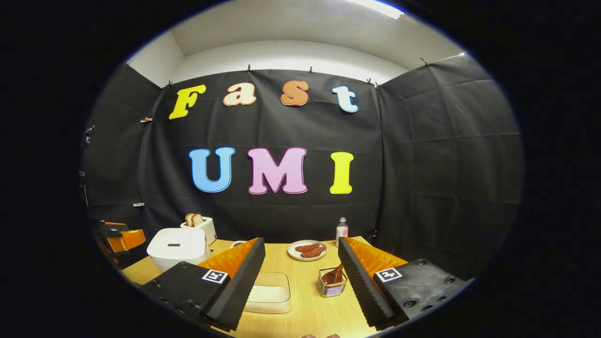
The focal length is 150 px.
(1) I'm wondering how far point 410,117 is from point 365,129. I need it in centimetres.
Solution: 39.7cm.
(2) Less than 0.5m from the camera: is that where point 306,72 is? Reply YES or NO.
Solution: NO.
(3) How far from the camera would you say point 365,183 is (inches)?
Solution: 39.3in.
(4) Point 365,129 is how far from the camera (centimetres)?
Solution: 104.4cm.
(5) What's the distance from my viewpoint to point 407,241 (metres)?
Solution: 0.699m.
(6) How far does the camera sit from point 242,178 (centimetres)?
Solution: 85.1cm.
